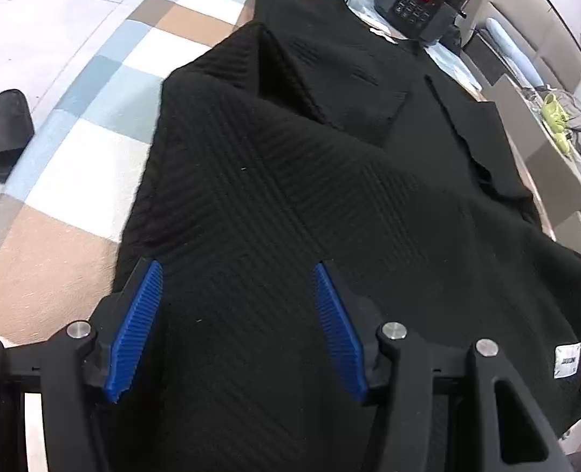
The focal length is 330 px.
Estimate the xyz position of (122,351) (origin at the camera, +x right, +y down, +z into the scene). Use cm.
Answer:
(-4.2, 3.2, 7.5)

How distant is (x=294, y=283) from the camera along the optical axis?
176mm

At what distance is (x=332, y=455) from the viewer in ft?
0.463

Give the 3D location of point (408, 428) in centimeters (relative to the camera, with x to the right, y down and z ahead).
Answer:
(2.5, 3.8, 5.5)

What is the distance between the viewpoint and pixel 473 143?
1.357 feet

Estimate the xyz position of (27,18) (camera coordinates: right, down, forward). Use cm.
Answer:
(-100.6, -82.4, 77.8)

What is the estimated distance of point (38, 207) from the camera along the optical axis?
0.140 meters

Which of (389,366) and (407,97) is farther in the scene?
(407,97)

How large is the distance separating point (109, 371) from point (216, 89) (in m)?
0.165

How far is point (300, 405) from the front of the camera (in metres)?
0.149

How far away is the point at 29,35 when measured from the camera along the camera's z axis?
29.83 inches

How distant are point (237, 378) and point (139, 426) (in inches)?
1.94

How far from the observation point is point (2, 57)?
0.665 meters

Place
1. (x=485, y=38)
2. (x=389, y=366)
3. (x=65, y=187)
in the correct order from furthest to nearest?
(x=485, y=38) → (x=65, y=187) → (x=389, y=366)

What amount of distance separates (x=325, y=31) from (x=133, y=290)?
1.330 feet

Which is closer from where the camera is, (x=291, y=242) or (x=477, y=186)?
(x=291, y=242)

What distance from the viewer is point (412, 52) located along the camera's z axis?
0.533 metres

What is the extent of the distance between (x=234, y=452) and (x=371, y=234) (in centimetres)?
15.4

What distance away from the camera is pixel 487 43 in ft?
7.085

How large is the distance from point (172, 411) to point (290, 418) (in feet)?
0.178

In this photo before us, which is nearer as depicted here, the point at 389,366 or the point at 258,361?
the point at 389,366

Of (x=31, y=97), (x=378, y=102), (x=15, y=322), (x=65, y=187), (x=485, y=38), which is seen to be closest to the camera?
(x=15, y=322)

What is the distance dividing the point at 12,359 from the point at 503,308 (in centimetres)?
34.5
